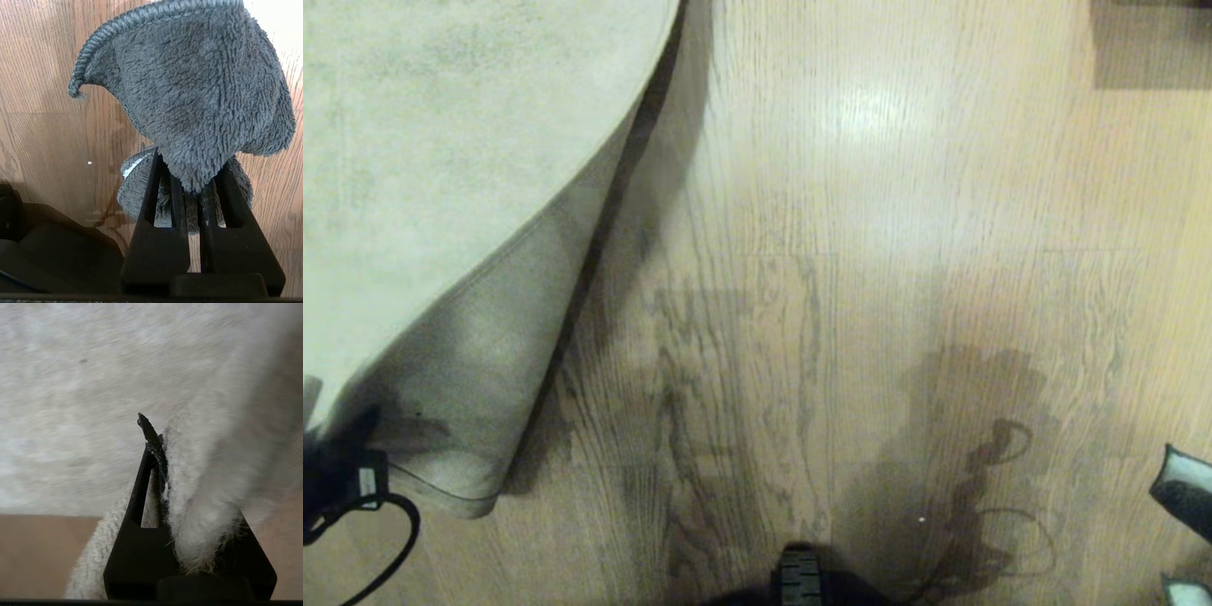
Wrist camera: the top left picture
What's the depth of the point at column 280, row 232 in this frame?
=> The camera is 54.7 cm from the point at column 280, row 232.
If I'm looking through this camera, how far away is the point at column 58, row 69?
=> Estimated at 45.5 cm.
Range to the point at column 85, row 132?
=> Depth: 50.7 cm.
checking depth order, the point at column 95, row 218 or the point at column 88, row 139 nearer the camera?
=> the point at column 88, row 139
